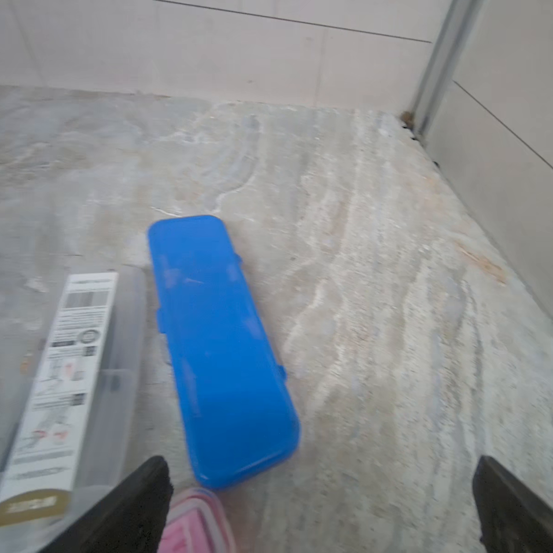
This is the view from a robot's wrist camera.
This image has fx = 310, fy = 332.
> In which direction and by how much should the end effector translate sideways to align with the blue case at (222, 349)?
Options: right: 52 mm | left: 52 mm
left: 52 mm
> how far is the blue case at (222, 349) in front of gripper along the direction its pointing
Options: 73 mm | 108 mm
73 mm
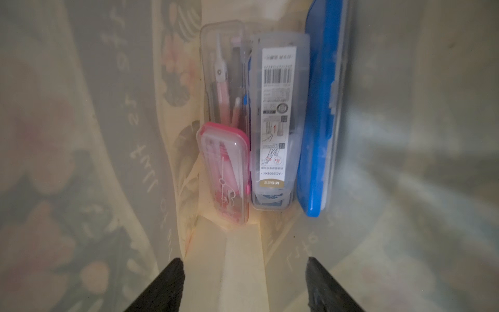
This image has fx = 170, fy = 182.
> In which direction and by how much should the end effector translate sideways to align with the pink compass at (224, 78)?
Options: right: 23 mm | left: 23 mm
left: 23 mm
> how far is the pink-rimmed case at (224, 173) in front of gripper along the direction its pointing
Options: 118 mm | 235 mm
118 mm
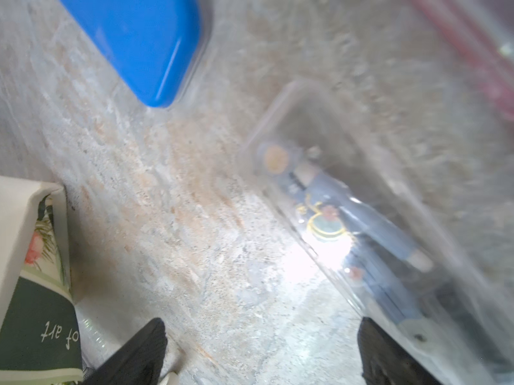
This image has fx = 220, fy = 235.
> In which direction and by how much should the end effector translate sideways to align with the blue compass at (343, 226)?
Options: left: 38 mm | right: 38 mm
right: 38 mm
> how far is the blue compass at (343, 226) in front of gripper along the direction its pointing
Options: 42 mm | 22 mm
22 mm
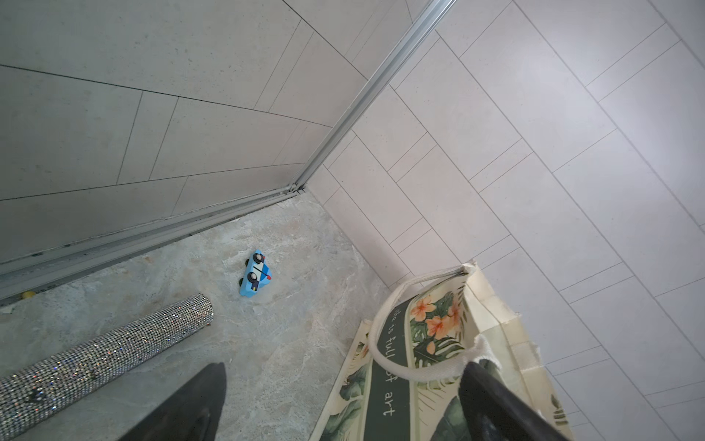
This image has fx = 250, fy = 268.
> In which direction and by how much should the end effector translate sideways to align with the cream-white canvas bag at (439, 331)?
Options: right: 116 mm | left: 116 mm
right: 116 mm
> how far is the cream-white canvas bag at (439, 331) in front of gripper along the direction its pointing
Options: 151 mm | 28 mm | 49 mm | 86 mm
151 mm
